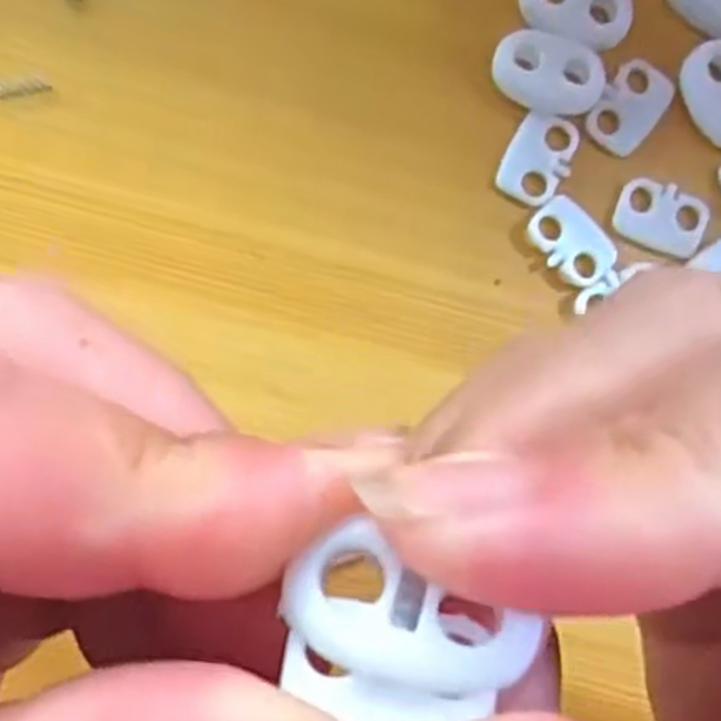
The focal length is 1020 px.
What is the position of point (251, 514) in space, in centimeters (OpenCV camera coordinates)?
(-0.9, 1.3, 8.2)

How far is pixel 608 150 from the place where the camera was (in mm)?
209

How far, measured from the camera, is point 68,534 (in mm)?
77

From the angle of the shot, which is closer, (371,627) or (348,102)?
(371,627)

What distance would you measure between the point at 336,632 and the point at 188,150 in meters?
0.143

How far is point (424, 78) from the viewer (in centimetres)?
21.0

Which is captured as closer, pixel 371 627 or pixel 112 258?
pixel 371 627

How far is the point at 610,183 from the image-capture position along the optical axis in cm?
20.9

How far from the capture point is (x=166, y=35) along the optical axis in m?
0.206

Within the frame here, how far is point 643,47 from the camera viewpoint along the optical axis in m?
0.210

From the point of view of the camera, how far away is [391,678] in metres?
0.084

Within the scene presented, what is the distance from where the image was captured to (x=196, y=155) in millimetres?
207

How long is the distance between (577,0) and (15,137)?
115 millimetres

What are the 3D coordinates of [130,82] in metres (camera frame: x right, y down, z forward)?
(-0.046, -0.056, 0.206)

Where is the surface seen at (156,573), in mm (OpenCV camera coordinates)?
(-17, 17, 81)

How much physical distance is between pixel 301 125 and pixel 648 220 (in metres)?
0.073

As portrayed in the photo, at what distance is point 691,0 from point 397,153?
65 millimetres

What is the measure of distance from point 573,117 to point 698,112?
25mm

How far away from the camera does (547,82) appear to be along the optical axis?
8.09 inches

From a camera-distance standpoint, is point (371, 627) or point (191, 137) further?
point (191, 137)

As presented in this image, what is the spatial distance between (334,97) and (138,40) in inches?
1.60
